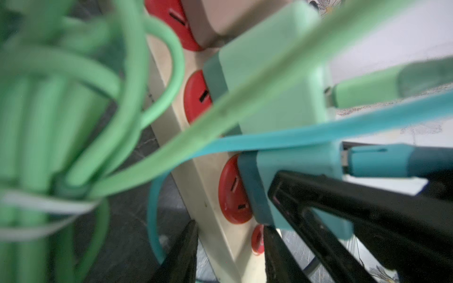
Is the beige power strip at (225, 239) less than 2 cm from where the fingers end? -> yes
